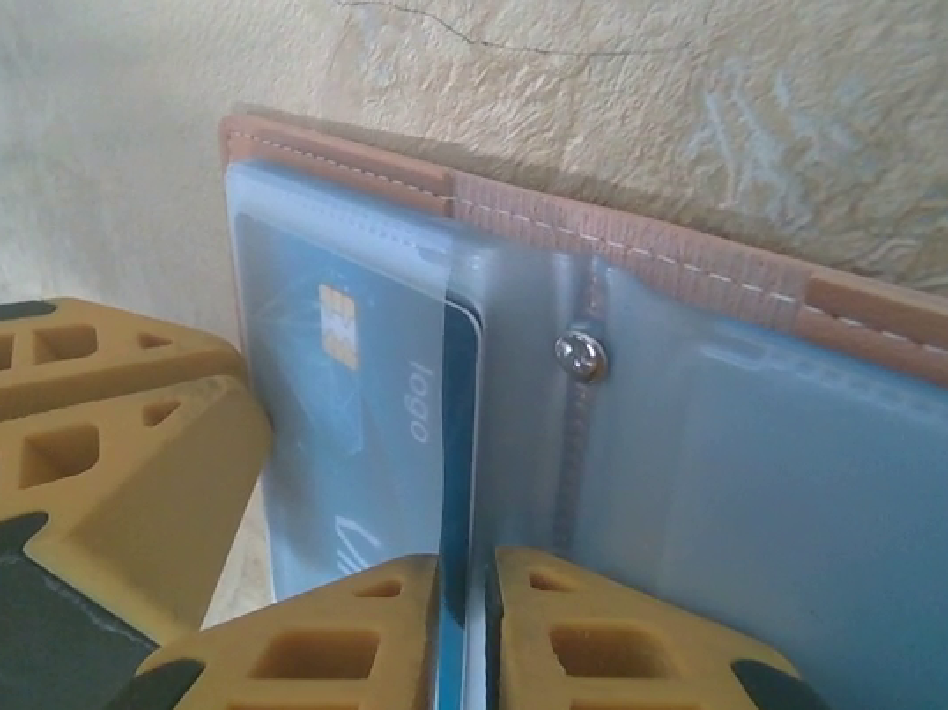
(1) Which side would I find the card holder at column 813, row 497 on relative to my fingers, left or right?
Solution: right
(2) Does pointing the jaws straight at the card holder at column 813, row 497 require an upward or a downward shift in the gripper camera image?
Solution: up
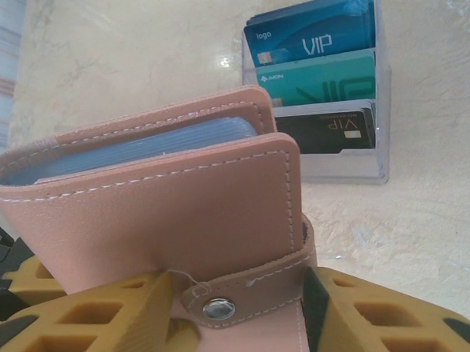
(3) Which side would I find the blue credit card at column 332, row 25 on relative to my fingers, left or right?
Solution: right
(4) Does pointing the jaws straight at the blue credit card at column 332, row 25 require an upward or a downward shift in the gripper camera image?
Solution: up
